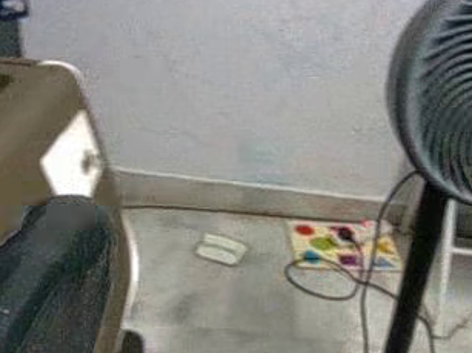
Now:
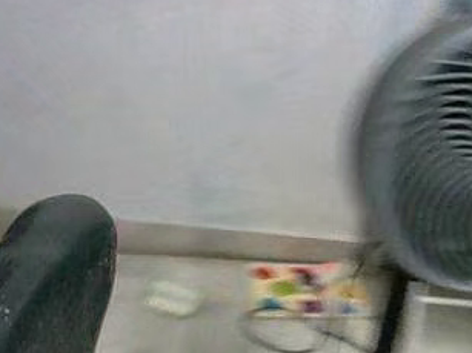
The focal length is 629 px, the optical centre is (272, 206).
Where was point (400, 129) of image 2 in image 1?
[430, 62]
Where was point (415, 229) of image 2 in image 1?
[446, 150]
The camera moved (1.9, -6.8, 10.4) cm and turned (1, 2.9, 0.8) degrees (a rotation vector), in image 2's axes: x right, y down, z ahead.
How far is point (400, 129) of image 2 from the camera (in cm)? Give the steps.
In image 1: (430, 62)
Lens distortion: small
Without the rotation = (430, 62) rotated by (-1, -2.9, -0.8) degrees = (394, 73)
Shift in y = 73 - 129 = -56 px
Pixels from centre = 73 - 206 = -133 px
Depth = (focal length * move down - pixels from centre * move ahead) / shift = (629 * (-6.8) - (-133) * 10.4) / (-56) = (-4277.2 - (-1383.2)) / (-56) = -2894 / (-56) = 51.7 cm
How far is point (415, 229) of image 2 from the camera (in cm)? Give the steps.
In image 1: (446, 150)
Lens distortion: small
Without the rotation = (446, 150) rotated by (-1, -2.9, -0.8) degrees = (411, 160)
Shift in y = 160 - 229 = -69 px
Pixels from centre = 160 - 206 = -46 px
Depth = (focal length * move down - pixels from centre * move ahead) / shift = (629 * (-6.8) - (-46) * 10.4) / (-69) = (-4277.2 - (-478.4)) / (-69) = -3798.8 / (-69) = 55.1 cm
